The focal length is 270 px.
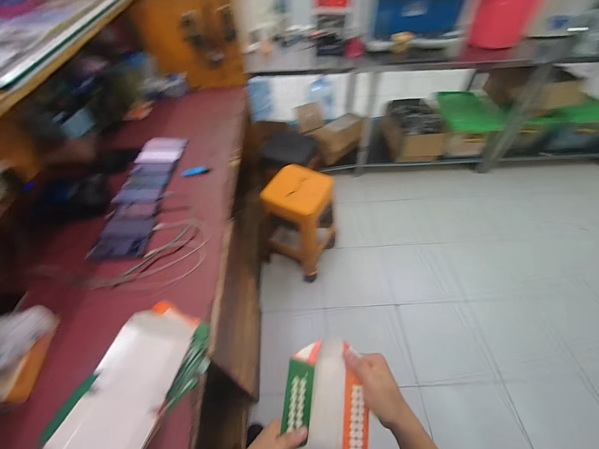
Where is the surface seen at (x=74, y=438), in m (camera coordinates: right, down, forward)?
(-0.439, 0.418, 0.534)

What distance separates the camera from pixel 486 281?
1922 mm

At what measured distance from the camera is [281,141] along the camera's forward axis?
1839 millimetres

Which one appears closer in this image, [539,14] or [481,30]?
[539,14]

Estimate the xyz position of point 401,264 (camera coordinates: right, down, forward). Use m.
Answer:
(0.638, 0.247, 1.702)

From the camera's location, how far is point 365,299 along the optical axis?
1.714m

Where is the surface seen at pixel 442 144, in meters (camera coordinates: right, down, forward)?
(1.106, -0.621, 2.120)

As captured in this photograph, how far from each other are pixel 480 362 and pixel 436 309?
0.326 m

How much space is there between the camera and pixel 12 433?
0.592 metres

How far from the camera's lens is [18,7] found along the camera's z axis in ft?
3.377

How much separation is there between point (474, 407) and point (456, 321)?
0.446 m

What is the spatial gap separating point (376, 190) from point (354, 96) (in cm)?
86.9

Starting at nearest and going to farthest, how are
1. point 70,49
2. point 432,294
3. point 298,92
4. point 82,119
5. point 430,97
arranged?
point 70,49, point 82,119, point 432,294, point 430,97, point 298,92

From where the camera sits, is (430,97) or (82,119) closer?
(82,119)

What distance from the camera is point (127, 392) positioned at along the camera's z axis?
0.590 m

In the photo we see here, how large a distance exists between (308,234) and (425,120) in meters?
1.491

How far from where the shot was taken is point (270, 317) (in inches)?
64.97

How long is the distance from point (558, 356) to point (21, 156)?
105.70 inches

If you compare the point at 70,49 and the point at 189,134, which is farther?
the point at 189,134

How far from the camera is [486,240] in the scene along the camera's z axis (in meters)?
1.956

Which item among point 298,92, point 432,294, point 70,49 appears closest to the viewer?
point 70,49

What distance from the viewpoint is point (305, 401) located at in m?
0.345

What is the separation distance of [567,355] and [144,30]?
2.804 m
